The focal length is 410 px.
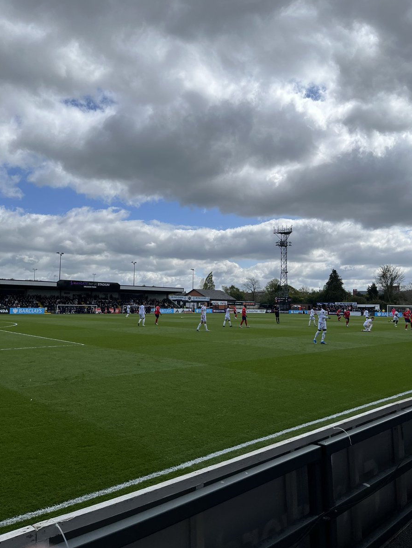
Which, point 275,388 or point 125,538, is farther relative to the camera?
point 275,388

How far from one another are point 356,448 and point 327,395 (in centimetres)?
576

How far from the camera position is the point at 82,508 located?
4.13 meters

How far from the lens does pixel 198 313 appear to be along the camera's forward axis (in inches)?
2763

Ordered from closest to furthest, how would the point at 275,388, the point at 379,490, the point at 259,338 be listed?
1. the point at 379,490
2. the point at 275,388
3. the point at 259,338

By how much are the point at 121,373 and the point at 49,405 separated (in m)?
3.65

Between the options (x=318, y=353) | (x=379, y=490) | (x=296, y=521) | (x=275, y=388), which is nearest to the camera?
(x=296, y=521)

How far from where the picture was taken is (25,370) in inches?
472

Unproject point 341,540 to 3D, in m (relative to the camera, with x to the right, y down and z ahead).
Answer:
(1.15, 2.27, 3.46)

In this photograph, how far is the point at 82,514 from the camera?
7.78 ft

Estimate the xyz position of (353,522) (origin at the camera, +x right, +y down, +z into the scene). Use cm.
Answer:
(131, 221, 361)

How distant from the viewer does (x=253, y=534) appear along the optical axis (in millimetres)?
2962

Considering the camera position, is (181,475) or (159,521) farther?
(181,475)

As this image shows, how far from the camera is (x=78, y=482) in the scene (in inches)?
188

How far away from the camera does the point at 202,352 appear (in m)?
16.2

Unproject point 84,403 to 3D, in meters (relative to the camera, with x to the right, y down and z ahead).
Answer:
(-2.50, 2.66, 8.37)

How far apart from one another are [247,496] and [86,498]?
88.9 inches

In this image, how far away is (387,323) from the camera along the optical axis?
44.3 metres

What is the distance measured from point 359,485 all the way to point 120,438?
3804 millimetres

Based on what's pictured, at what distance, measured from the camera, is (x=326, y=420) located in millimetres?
7278

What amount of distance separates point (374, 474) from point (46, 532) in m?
3.12

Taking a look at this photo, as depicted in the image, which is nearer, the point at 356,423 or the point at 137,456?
the point at 356,423

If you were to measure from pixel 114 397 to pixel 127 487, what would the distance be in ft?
14.3
